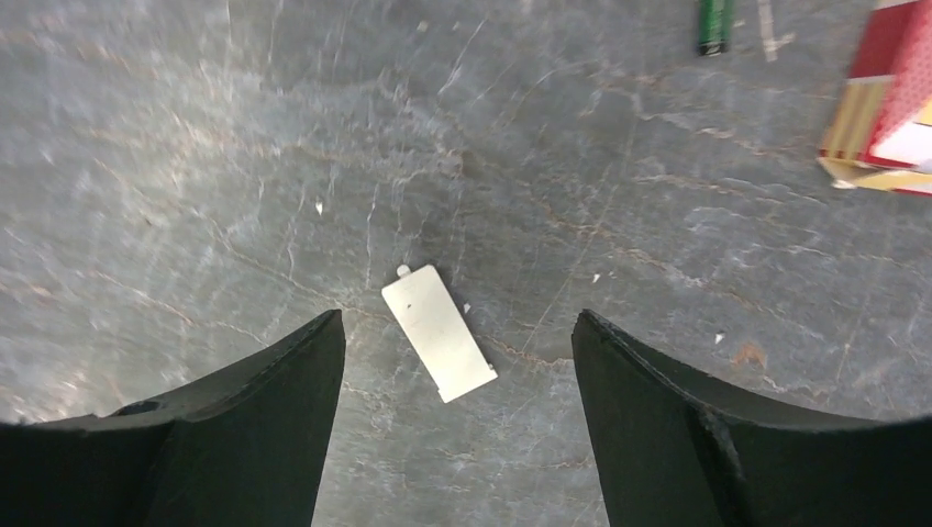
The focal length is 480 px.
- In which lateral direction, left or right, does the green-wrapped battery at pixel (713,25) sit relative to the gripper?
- Right
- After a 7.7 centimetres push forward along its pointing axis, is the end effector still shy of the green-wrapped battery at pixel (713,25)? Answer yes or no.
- Yes
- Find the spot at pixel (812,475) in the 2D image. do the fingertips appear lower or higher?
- Higher
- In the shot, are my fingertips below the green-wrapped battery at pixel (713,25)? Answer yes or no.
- Yes
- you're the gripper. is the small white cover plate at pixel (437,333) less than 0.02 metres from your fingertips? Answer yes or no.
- No
